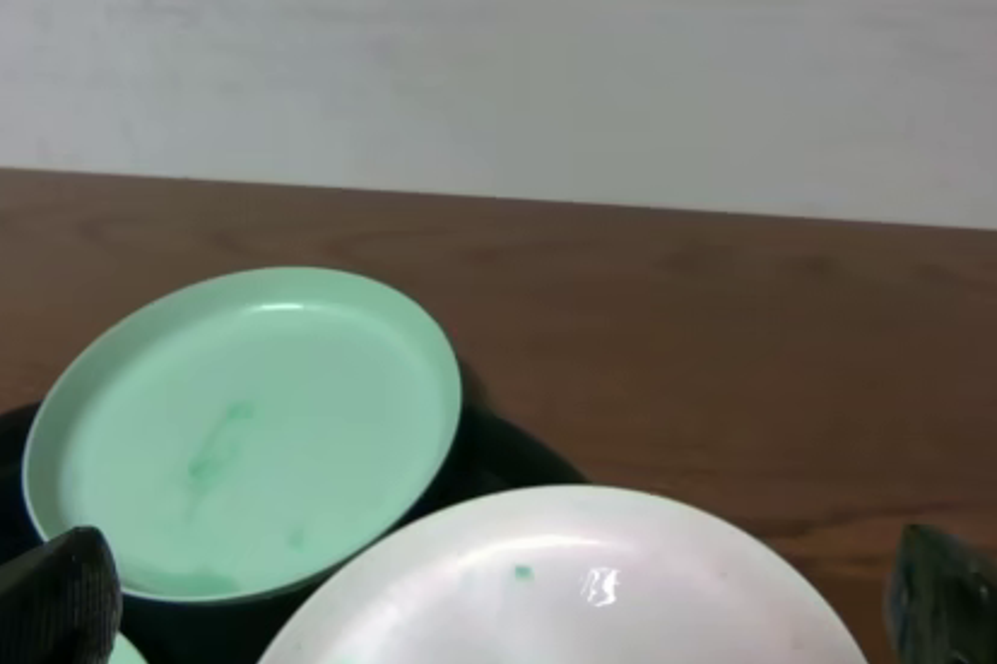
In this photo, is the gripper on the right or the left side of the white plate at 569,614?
left
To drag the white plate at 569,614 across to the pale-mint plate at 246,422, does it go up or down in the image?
up
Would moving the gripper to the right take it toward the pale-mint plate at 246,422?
no
